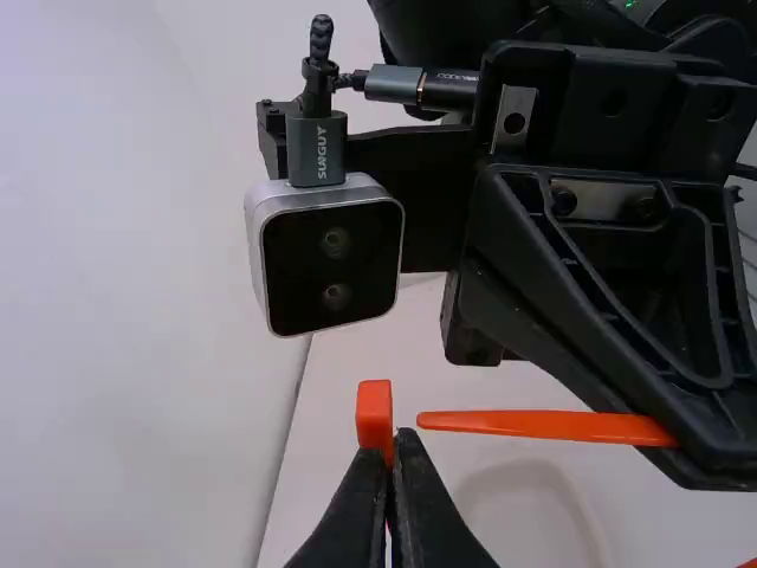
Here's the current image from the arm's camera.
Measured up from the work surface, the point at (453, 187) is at 434 mm.
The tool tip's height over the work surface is 412 mm.
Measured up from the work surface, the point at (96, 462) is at 248 mm.
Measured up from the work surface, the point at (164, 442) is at 193 mm.
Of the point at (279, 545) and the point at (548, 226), the point at (548, 226) is higher.
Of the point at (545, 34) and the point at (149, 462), the point at (149, 462) is lower.
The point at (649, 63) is 453 mm above the work surface.
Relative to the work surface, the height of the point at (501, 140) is 446 mm.
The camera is 484 mm above the work surface.
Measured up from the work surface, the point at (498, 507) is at 0 mm.
